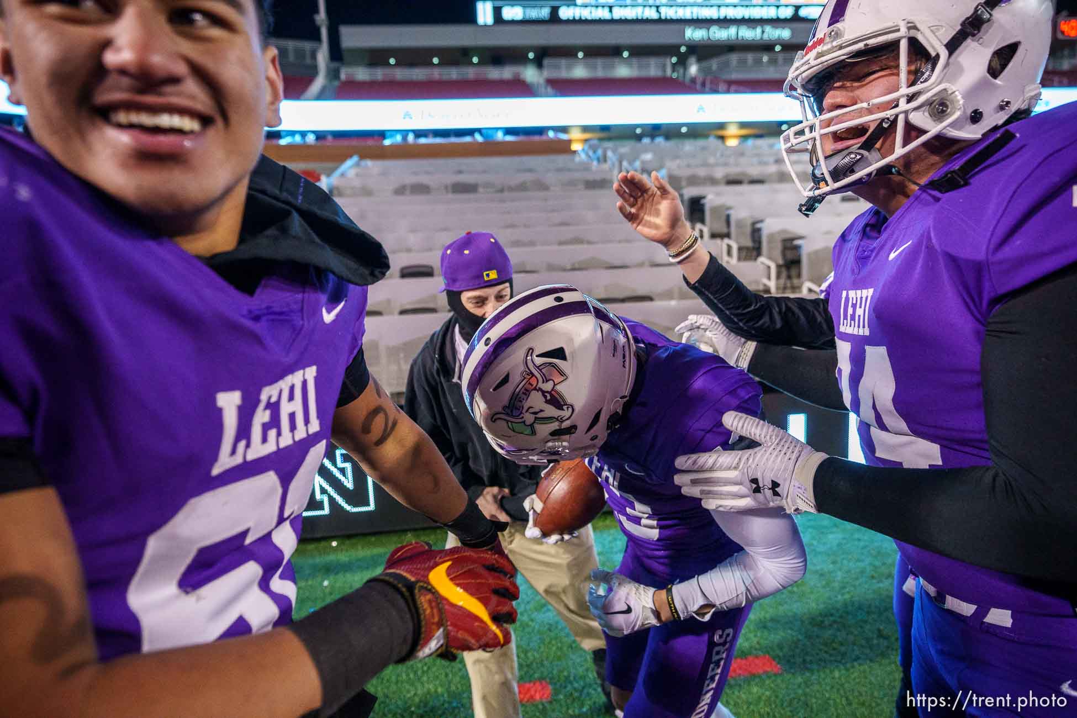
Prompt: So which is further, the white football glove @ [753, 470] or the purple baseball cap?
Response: the purple baseball cap

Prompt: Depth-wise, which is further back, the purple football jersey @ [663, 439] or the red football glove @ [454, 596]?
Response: the purple football jersey

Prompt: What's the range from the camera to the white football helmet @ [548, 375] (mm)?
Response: 1236 millimetres

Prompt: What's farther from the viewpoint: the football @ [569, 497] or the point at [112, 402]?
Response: the football @ [569, 497]

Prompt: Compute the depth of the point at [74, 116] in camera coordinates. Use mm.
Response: 714 millimetres

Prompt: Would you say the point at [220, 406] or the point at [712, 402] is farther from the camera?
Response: the point at [712, 402]

